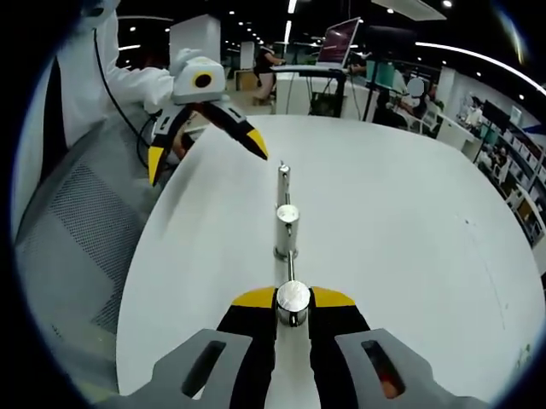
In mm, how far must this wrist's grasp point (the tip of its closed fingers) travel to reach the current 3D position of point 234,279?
71

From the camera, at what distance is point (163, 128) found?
18.2cm

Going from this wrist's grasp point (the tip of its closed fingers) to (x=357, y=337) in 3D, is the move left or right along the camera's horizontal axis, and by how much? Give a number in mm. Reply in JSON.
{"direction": "right", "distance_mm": 24}

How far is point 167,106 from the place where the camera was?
190mm

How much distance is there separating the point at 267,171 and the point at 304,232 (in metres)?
0.14

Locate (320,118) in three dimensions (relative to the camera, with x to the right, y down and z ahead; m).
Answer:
(0.119, -0.300, 0.534)

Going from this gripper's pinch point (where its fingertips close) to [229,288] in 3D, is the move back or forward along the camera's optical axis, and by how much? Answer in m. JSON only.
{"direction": "forward", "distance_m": 0.039}

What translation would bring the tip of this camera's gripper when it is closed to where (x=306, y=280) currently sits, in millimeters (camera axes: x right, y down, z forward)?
(19, 9, 48)

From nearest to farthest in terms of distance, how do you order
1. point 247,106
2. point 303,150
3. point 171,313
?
point 171,313, point 303,150, point 247,106

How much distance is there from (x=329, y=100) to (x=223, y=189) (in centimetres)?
204.2

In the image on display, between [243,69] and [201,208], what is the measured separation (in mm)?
5769

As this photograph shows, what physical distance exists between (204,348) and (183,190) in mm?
267

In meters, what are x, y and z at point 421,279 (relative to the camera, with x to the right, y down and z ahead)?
(0.171, 0.086, 0.166)

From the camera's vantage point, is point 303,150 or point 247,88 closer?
point 303,150

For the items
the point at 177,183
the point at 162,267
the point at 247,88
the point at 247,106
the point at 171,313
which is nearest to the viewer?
the point at 171,313

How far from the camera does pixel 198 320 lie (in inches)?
5.36

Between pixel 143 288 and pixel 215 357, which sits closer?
pixel 215 357

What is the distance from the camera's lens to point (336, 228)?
0.22m

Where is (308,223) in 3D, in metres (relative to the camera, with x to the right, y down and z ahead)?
(0.031, 0.017, 0.226)

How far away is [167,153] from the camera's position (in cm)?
19.4

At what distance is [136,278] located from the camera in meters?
0.15

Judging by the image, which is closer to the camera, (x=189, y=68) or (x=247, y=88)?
(x=189, y=68)

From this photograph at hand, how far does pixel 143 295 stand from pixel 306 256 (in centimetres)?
19.3

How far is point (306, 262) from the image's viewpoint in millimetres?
189

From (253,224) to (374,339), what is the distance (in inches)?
7.45

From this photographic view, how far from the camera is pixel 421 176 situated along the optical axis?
33.1cm

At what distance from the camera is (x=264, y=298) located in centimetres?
9.5
